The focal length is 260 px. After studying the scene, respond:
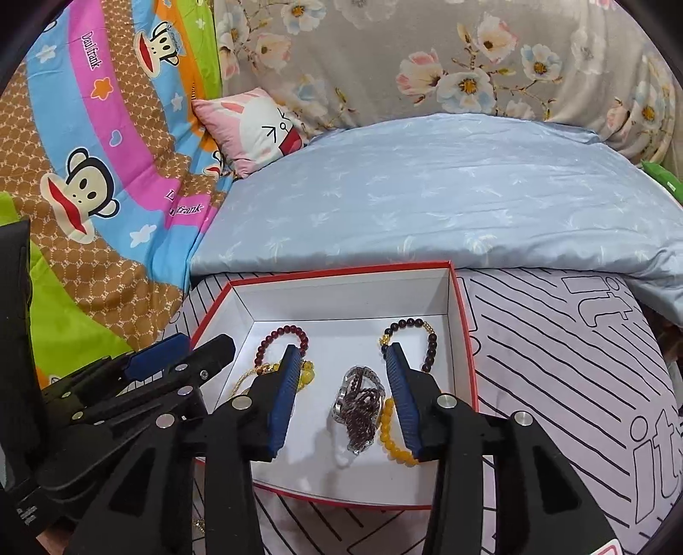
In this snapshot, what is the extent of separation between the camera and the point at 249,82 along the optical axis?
78.8 cm

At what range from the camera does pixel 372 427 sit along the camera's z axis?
6.96 inches

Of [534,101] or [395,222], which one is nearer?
[395,222]

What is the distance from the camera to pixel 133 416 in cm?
6.3

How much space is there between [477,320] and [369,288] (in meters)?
0.109

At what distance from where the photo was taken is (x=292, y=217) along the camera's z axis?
16.36 inches

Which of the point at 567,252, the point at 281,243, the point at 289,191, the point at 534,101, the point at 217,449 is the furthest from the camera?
the point at 534,101

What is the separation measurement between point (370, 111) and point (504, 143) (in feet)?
1.731

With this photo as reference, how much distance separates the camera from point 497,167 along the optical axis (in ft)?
1.379

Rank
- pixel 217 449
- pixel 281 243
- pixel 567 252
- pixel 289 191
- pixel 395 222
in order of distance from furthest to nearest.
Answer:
pixel 289 191
pixel 281 243
pixel 395 222
pixel 567 252
pixel 217 449

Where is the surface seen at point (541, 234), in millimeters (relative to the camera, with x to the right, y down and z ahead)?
(238, -64, 249)

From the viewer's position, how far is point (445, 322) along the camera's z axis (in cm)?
23.9

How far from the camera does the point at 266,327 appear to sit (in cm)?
29.4

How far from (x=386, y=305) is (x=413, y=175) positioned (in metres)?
0.313

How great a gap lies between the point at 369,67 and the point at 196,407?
1.035m

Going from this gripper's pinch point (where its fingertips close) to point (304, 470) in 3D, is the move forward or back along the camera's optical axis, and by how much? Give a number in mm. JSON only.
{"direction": "forward", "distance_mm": 36}

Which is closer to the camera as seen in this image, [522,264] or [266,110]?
[522,264]

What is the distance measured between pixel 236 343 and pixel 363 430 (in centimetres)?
16.9

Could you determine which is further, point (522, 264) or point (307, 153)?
point (307, 153)

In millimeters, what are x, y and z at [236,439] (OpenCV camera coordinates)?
(-30, 42, 60)

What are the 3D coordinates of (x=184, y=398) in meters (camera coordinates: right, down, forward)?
(-0.058, 0.040, 0.078)

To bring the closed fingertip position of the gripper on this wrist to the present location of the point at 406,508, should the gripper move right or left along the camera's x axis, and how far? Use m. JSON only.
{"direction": "right", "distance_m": 0.028}

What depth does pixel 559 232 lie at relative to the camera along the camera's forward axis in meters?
0.244

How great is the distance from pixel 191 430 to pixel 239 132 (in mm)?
892

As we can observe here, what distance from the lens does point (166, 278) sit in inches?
15.51

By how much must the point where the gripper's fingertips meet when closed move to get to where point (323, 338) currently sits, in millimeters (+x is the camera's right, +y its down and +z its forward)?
(-21, 15, 132)

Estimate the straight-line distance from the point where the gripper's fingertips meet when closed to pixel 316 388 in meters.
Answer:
0.108
